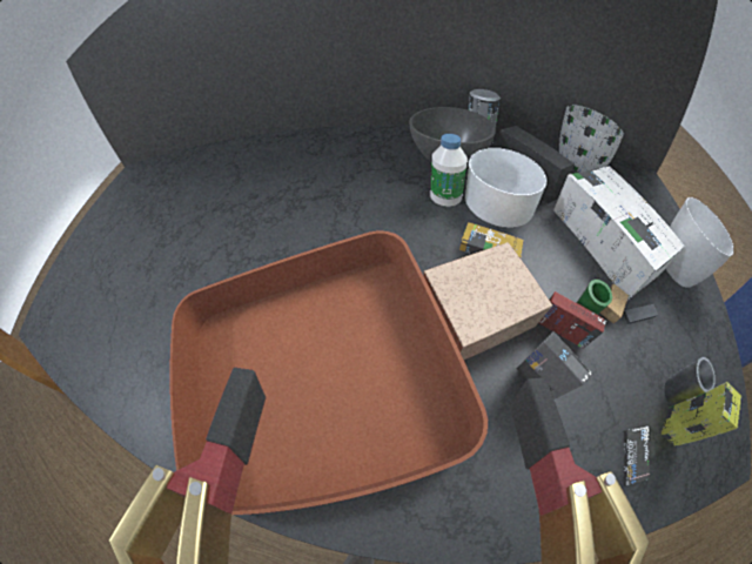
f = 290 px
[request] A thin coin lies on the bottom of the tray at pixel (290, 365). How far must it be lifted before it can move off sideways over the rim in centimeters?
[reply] 6.1 cm
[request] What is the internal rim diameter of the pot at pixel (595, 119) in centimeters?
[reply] 13.6 cm
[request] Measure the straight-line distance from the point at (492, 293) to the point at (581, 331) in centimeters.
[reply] 13.6 cm
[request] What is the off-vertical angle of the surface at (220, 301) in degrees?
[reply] 0°
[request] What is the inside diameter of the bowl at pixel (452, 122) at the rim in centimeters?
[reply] 16.1 cm
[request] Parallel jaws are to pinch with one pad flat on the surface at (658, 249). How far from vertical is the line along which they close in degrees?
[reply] 0°
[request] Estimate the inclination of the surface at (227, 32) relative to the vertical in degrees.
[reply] 0°
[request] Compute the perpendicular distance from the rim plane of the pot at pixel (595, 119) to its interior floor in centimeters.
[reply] 11.8 cm
